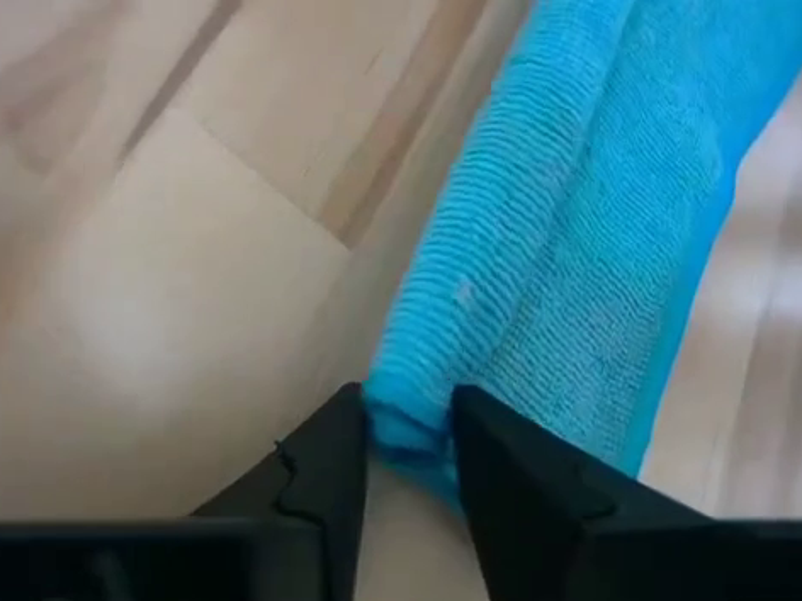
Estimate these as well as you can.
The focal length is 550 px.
How far must I push the gripper forward so the fingertips line up with the blue towel at <542, 306>? Tell me briefly.
Answer: About 2.3 cm, forward only.
right shift needed to reach the blue towel at <542, 306>?
Answer: Yep
how far is the blue towel at <542, 306> off the gripper line vertically in the hand cam
Answer in a sentence.
Answer: Move 1.3 cm up.
